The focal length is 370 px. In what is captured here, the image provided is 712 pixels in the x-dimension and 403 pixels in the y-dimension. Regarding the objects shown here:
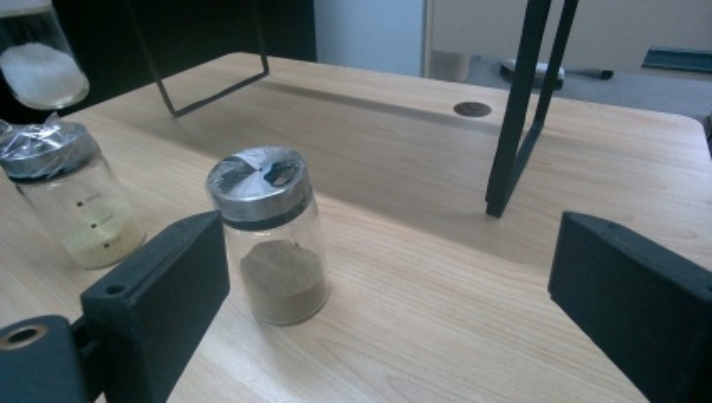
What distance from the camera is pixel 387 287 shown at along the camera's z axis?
0.309 meters

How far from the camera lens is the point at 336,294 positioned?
307mm

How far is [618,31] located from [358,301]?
1552mm

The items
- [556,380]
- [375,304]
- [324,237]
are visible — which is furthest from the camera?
[324,237]

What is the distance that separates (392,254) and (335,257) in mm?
53

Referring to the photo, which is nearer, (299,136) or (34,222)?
(34,222)

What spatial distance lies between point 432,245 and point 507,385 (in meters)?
0.137

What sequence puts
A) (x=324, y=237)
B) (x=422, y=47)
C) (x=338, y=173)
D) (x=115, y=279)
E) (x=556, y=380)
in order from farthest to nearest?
(x=422, y=47) → (x=338, y=173) → (x=324, y=237) → (x=556, y=380) → (x=115, y=279)

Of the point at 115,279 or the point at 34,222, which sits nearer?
the point at 115,279

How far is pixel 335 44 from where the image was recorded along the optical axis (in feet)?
6.286

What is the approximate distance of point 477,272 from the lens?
31.5cm

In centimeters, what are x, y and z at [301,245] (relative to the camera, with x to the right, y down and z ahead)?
(-3.4, 2.8, 23.1)

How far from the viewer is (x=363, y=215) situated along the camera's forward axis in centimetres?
39.1

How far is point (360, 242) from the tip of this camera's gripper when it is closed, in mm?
248

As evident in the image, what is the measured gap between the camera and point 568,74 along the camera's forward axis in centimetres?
219.6

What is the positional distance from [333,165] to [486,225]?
210 mm

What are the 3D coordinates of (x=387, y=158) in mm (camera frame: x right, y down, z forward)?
(42, -57, 483)

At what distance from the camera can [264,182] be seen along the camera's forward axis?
7.80 inches

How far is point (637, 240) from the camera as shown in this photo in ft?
0.242

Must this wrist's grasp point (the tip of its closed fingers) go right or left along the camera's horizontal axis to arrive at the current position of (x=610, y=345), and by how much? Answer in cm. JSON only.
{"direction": "right", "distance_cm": 4.4}

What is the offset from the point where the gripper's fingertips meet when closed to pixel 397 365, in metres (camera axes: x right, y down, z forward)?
(0.020, 0.107, 0.141)

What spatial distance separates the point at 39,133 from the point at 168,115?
436 millimetres

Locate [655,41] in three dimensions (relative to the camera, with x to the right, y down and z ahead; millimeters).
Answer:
(1045, -561, 1266)

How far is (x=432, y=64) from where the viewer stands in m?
1.871

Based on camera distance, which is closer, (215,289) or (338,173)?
(215,289)

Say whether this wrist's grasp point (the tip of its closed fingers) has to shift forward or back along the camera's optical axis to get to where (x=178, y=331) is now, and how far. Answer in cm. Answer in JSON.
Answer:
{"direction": "back", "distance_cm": 4.2}

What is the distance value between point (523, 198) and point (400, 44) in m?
1.591
